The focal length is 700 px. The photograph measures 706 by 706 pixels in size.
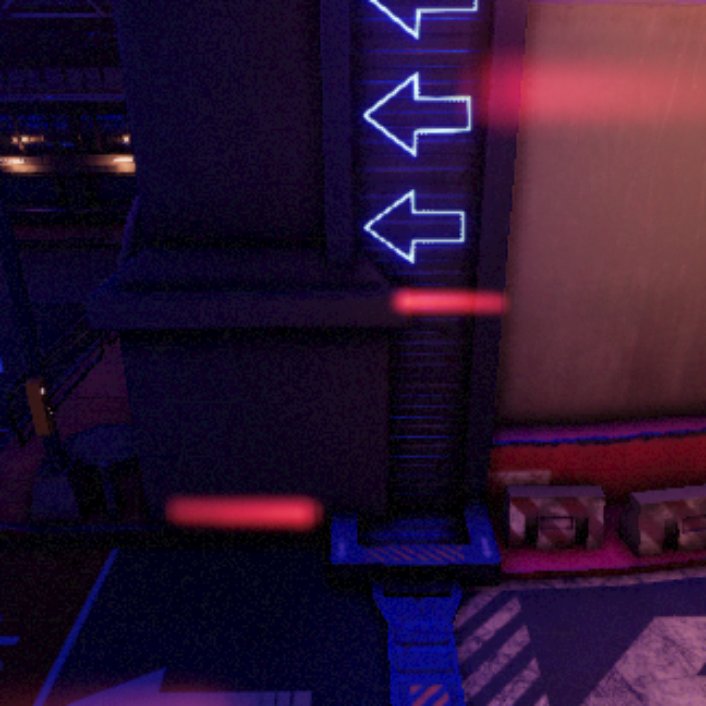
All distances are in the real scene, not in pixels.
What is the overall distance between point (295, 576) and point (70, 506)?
13.0ft

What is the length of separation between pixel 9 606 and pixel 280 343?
5.40 meters

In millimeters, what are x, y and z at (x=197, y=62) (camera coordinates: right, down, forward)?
(-1980, -3679, 9140)

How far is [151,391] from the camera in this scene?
410 inches

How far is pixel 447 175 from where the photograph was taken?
9.58 meters

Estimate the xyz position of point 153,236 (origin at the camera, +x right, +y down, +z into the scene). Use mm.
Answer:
(-2805, -1617, 9977)

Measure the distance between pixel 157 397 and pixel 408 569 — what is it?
177 inches

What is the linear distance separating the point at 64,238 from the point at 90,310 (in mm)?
23233

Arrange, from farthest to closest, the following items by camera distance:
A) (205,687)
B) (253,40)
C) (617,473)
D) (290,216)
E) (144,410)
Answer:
(617,473), (144,410), (290,216), (253,40), (205,687)

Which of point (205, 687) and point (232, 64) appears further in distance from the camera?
point (232, 64)

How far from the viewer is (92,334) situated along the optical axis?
20160mm

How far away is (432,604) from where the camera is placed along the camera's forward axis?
961cm

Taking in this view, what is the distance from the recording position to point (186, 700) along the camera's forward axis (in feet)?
27.2

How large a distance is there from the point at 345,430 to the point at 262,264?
278cm

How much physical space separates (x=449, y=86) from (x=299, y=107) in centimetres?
197

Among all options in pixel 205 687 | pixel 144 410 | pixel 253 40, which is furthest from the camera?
pixel 144 410

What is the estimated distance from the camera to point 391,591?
385 inches

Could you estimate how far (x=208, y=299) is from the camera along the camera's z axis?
377 inches

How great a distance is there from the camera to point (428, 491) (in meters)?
11.4

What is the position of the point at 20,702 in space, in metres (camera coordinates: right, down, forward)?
(-4.04, 4.26, 8.29)

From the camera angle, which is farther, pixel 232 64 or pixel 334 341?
pixel 334 341

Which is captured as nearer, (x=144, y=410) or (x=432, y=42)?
(x=432, y=42)

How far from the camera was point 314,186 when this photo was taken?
9703 mm
